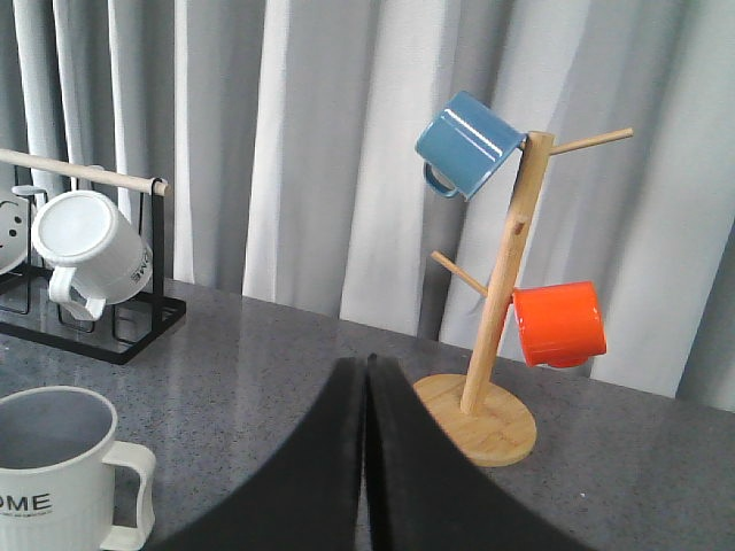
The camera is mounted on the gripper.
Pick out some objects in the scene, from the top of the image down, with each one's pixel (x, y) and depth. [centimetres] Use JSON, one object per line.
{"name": "gray curtain", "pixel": [284, 132], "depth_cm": 66.4}
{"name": "blue mug", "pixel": [466, 141], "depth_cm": 47.3}
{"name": "white mug", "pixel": [99, 260], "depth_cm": 52.3}
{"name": "red mug", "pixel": [562, 325], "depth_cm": 48.7}
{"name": "black dish rack", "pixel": [123, 331], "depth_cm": 62.7}
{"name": "wooden mug tree", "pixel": [492, 426], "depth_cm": 54.9}
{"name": "white mug", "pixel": [60, 451], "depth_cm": 38.1}

